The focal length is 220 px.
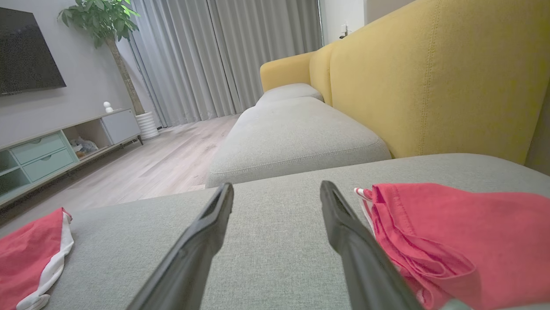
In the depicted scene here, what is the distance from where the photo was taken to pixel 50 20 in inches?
88.56

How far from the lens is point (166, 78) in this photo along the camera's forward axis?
3581 millimetres

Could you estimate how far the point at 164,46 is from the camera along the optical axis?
341.5 cm

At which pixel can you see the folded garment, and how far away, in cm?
(453, 233), 16.8 cm

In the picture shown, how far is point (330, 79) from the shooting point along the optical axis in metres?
1.518

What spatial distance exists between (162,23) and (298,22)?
2.016 metres

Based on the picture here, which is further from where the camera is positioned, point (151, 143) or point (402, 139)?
point (151, 143)

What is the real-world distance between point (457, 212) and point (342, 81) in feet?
3.637

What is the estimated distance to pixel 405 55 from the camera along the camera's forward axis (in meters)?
0.534

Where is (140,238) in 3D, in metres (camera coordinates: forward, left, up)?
(0.311, 0.202, -0.125)

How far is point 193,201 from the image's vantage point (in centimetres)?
39.5

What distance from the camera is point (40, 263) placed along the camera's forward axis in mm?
280

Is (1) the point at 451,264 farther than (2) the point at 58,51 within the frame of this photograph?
No

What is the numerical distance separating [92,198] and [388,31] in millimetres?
1990

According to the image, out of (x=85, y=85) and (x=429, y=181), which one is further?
(x=85, y=85)

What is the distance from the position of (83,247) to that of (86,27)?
3.507 metres

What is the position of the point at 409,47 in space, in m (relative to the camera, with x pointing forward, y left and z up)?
(0.521, -0.317, 0.253)

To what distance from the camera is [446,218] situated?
0.586 ft
